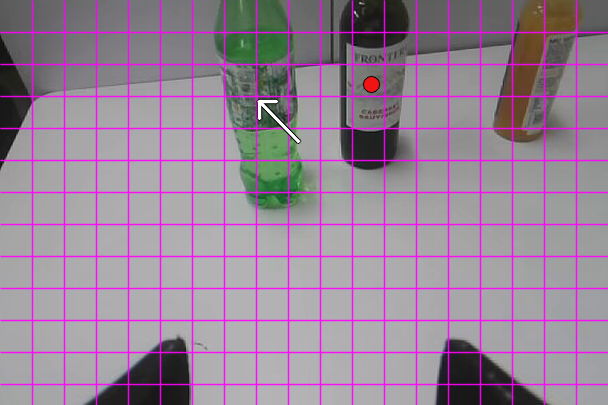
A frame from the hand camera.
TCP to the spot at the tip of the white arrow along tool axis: 0.329 m.
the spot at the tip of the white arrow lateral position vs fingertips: Left by 0.038 m.
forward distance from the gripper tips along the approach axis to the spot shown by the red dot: 0.382 m.
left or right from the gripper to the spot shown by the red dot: Right.
